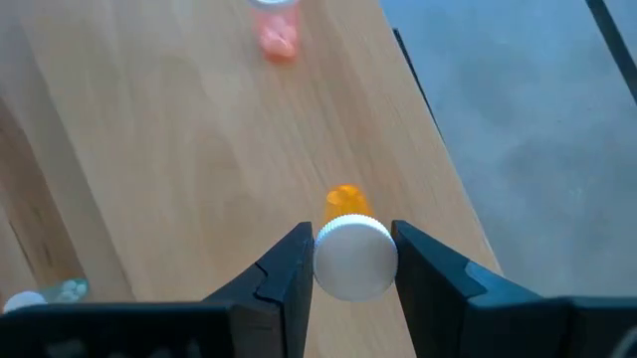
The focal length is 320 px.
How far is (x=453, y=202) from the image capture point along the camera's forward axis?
0.19 metres

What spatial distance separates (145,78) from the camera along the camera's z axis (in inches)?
7.11

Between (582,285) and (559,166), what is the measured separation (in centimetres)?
46.1

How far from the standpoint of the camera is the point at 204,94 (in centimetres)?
18.2

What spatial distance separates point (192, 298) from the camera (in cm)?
17.6

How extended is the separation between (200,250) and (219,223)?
0.02 metres

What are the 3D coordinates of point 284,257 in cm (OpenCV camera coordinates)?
(-1.0, 1.9, 7.7)

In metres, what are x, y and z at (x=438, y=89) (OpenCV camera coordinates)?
(0.432, -0.343, 1.221)

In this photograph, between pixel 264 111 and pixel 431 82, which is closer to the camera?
pixel 264 111

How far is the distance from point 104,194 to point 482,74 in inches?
53.17

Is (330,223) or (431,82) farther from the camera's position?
(431,82)

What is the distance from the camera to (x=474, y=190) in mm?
1208

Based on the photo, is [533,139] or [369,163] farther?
[533,139]

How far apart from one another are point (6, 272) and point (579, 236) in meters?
1.58

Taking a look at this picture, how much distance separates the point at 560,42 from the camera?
1263mm

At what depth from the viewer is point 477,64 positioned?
4.055 feet

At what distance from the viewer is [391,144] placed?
188 mm
